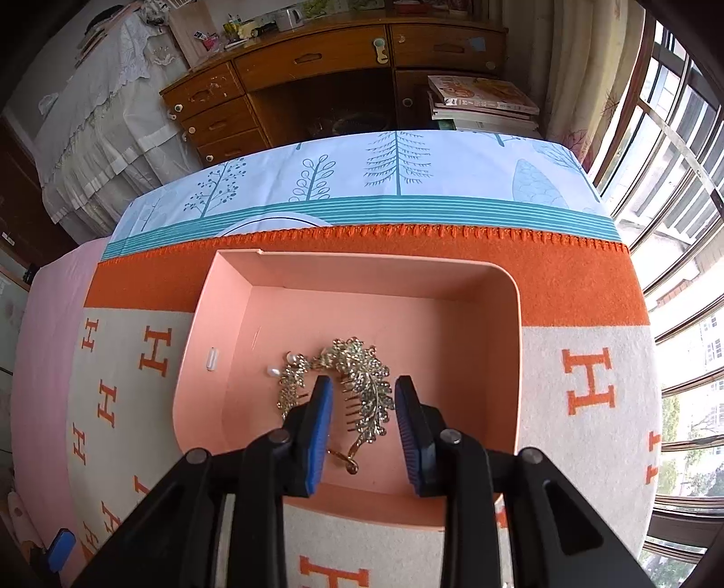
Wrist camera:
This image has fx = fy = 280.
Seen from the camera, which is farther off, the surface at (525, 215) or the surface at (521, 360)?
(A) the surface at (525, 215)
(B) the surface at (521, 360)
(A)
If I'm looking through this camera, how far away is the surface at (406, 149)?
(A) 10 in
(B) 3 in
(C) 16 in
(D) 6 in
(A)
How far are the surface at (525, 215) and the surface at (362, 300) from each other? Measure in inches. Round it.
6 in
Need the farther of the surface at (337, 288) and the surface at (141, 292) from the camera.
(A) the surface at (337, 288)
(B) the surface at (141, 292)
(B)
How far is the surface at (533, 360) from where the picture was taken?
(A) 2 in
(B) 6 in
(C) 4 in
(B)
